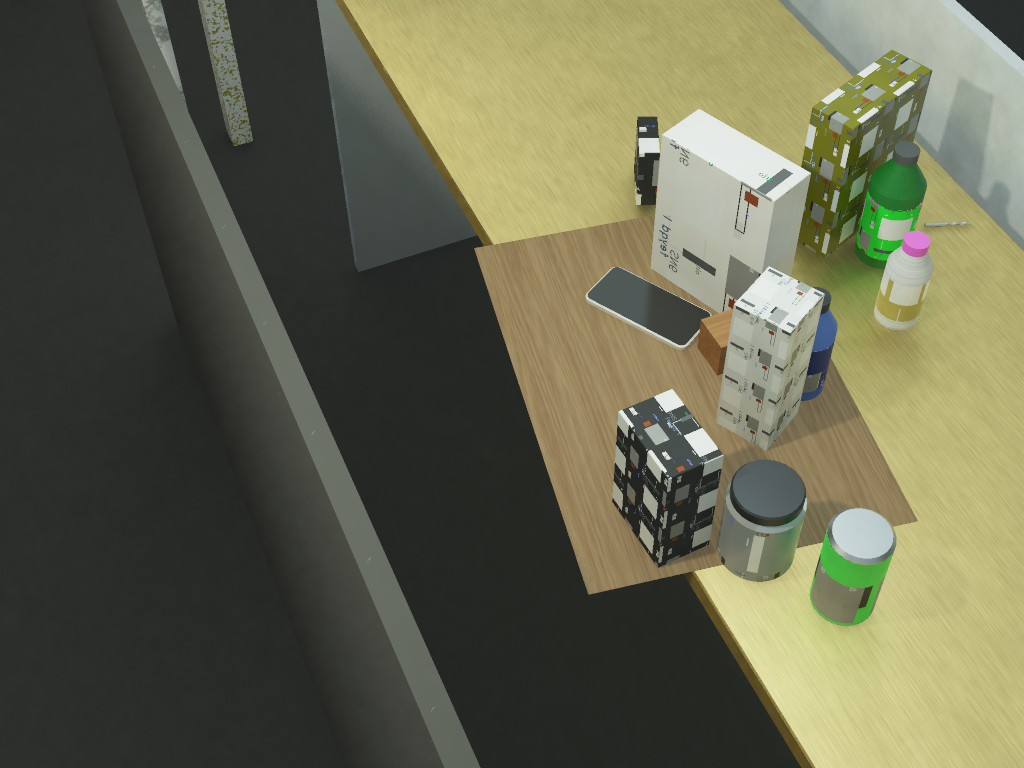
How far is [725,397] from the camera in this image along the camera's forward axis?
4.990 feet

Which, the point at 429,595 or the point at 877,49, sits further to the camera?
the point at 429,595

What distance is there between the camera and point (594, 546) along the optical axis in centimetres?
145.7

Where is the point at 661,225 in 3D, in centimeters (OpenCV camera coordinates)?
(18.1, -19.2, 165.8)

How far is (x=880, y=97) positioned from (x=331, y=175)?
151.5cm

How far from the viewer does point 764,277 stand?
1436 millimetres

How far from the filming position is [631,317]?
1660 mm

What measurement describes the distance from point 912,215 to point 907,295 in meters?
0.11

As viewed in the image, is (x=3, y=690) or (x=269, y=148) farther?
(x=269, y=148)

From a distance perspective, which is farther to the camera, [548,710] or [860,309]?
[548,710]

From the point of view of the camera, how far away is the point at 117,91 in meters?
1.91

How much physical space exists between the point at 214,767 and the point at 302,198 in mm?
1251

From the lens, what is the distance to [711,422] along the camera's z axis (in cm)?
156.3

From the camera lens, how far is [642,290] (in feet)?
5.54

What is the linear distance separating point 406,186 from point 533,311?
0.98m

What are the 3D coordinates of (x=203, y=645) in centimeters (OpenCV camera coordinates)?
(-48.8, 41.3, 216.1)

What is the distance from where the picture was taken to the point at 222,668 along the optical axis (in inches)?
84.03
